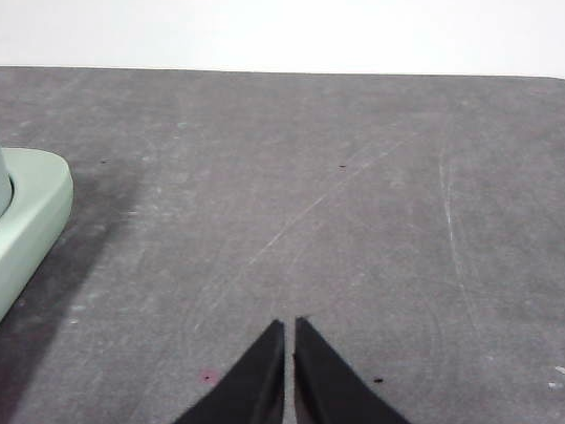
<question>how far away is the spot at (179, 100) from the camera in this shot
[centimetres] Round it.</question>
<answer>59 centimetres</answer>
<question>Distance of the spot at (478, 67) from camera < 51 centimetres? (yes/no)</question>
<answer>No</answer>
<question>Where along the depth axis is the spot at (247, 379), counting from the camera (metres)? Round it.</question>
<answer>0.09 metres</answer>
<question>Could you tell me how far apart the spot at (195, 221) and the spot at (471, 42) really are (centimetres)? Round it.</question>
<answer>50 centimetres</answer>
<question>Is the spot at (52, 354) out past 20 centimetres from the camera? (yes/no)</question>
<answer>Yes</answer>
